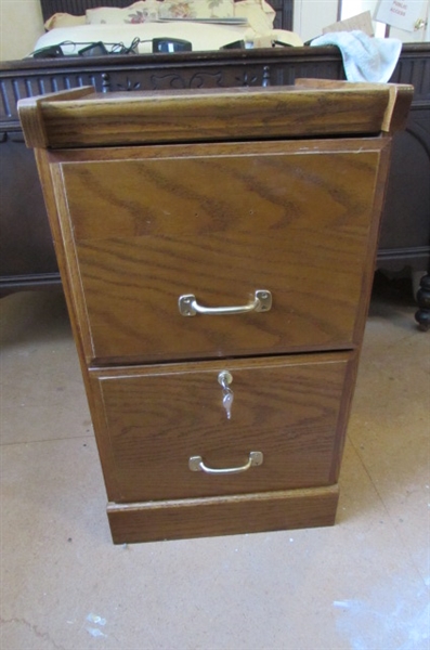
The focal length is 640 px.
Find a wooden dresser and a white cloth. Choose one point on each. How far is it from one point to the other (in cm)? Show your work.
Wooden dresser: pixel (217, 288), depth ≈ 106.4 cm
White cloth: pixel (364, 54), depth ≈ 152.4 cm
Gap across the image ≈ 68.1 cm
Depth gap = 152.4 - 106.4 = 46.0 cm
Straight-line distance = √(gap across the image² + depth gap²) = √(68.1² + 46.0²) = 82.2 cm
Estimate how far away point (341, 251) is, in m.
1.052
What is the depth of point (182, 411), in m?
1.163
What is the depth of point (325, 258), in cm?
105.5
